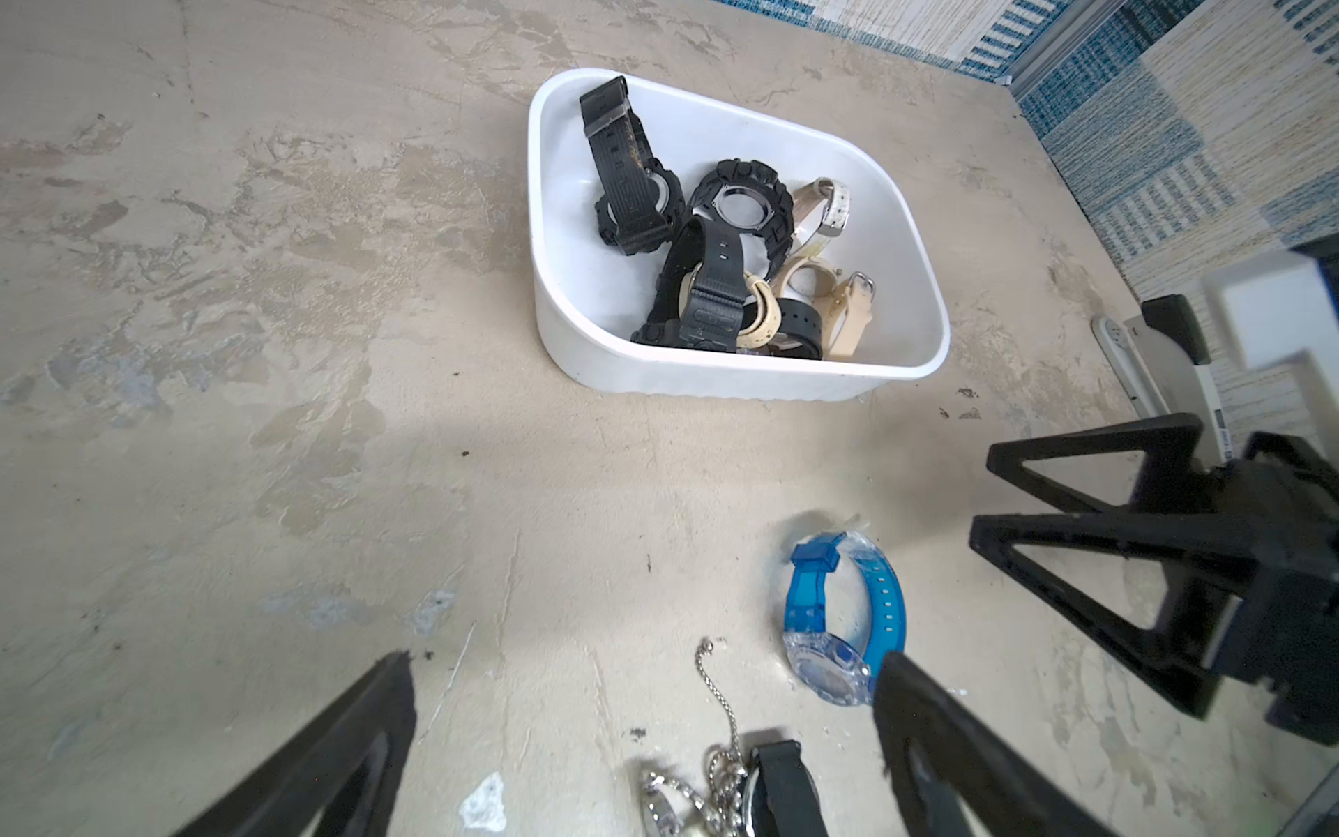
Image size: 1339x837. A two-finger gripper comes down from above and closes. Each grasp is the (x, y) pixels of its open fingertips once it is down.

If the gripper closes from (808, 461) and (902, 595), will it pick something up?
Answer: No

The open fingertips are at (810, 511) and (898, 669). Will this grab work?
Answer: Yes

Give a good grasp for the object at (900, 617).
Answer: [[818, 518], [854, 719]]

